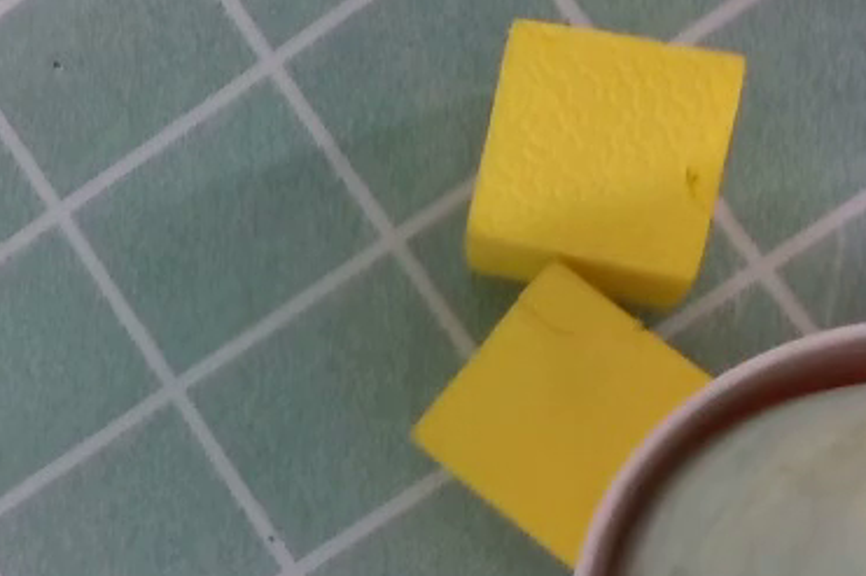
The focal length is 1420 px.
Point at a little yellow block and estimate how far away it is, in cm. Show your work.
Pixel: (610, 127)
Opposite edges: (581, 273), (627, 37)
Size in the image = √((627 − 581)² + (273 − 37)²) = 240 px
True size ≈ 3.9 cm
Distance = focal length × true size ÷ size in the image = 1420 × 3.9 ÷ 240 = 23.1 cm
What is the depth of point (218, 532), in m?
0.276
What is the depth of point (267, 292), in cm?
28.0
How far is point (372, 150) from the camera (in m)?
0.280
